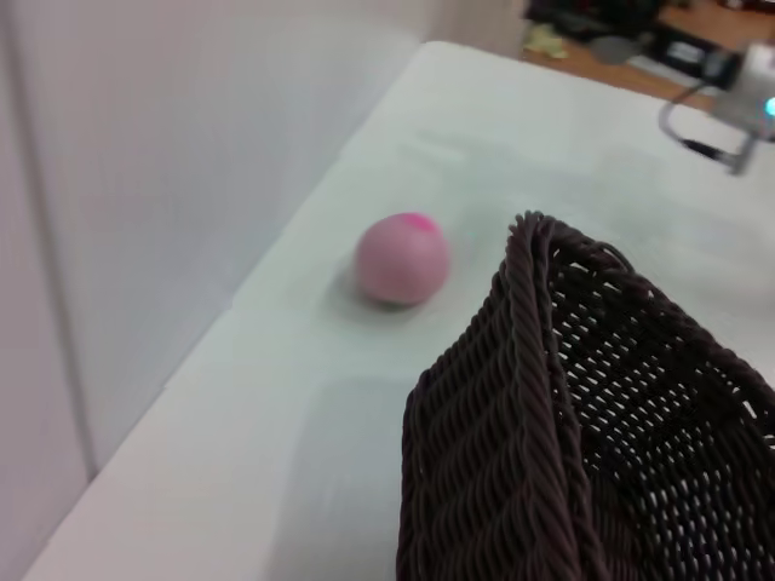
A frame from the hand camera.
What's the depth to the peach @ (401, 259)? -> roughly 47.8 centimetres
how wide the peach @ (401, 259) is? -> roughly 6.6 centimetres
